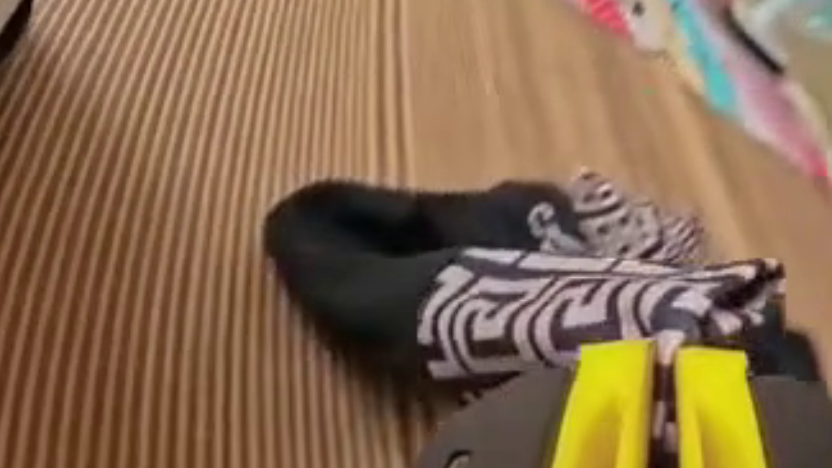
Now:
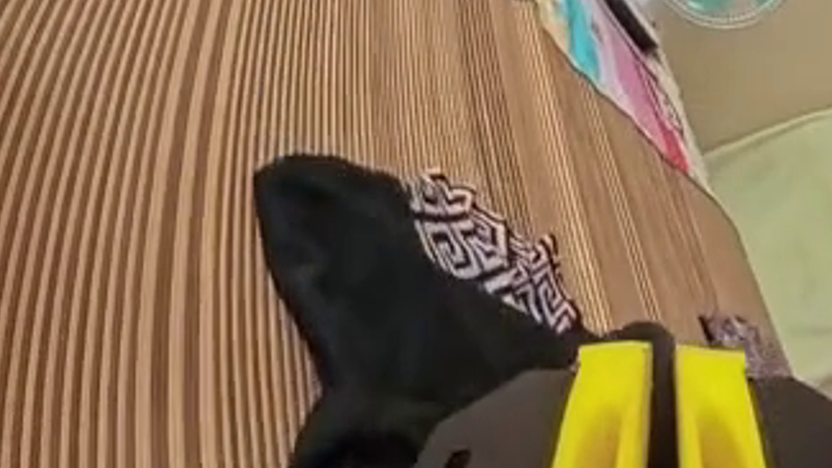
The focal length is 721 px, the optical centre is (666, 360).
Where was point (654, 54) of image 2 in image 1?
[785, 77]
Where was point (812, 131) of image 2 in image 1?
out of view
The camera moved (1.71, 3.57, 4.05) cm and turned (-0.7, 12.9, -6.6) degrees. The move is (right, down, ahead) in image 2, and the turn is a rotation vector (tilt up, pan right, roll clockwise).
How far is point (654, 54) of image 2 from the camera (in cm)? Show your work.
Match in image 1: (785, 77)
Lens distortion: too large to triangulate
Estimated depth ≈ 162.4 cm
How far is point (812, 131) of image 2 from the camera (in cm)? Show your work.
Match in image 1: out of view, so can't triangulate
Estimated depth ≈ 243.5 cm
